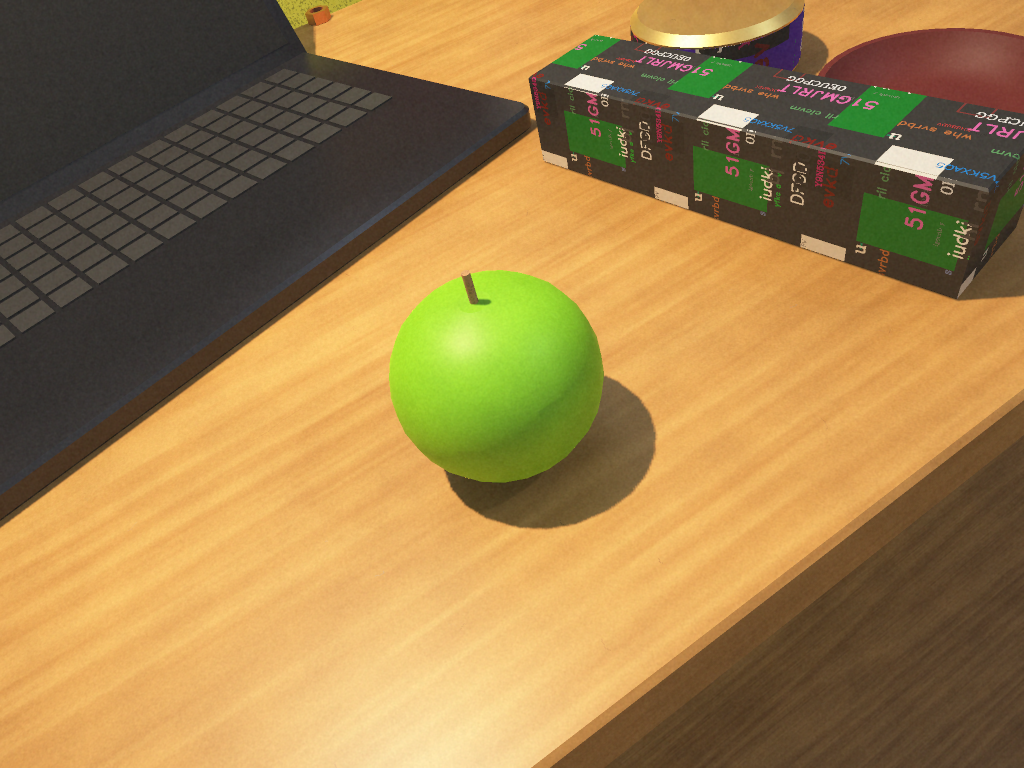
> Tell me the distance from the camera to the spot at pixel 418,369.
20.3 cm
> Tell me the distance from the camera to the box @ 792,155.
26.2 cm
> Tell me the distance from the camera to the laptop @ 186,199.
38.5 cm
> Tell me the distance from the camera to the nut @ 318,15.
56.6 cm
